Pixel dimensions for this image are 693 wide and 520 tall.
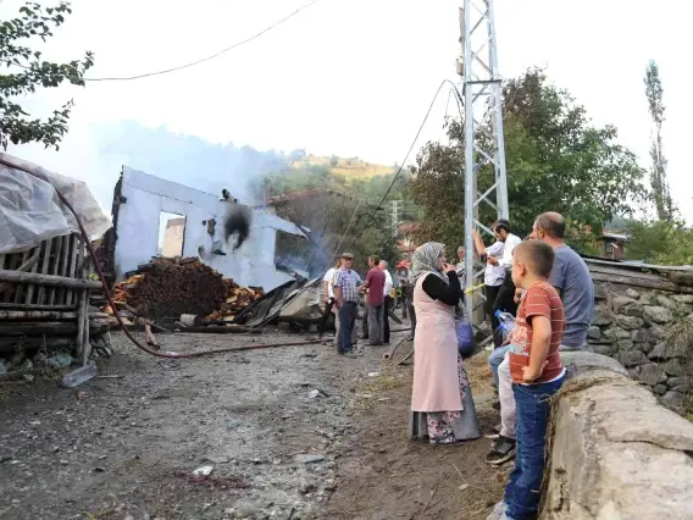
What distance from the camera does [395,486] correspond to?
12.7 feet

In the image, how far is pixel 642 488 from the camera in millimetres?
1613

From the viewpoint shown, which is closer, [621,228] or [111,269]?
[111,269]

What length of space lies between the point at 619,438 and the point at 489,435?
2670 millimetres

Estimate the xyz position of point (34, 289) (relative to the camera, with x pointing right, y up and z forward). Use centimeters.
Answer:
(-361, -35, 633)

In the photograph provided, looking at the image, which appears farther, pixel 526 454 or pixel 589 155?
pixel 589 155

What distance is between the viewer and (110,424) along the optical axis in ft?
16.6

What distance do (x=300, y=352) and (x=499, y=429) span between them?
5715mm

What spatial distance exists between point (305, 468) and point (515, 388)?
6.80 ft

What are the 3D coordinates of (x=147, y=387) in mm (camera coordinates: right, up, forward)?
(-2378, -1521, 6488)

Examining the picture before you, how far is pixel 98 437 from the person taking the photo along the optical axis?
4683 millimetres

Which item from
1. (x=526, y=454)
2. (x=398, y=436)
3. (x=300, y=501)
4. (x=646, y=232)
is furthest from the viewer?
(x=646, y=232)

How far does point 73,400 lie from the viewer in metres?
5.63

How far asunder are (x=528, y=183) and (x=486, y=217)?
230 cm

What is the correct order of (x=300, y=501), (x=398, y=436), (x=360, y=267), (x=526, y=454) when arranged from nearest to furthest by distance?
(x=526, y=454) → (x=300, y=501) → (x=398, y=436) → (x=360, y=267)

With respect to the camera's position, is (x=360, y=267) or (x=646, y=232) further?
(x=360, y=267)

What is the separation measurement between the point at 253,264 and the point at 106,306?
7569mm

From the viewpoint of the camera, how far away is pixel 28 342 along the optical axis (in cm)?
621

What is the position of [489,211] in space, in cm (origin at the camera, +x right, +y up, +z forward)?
(384, 129, 1442)

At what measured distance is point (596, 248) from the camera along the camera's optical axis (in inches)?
778

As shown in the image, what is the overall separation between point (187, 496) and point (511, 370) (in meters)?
2.32

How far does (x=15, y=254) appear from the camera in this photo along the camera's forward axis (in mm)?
6111

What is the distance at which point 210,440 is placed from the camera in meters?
4.77
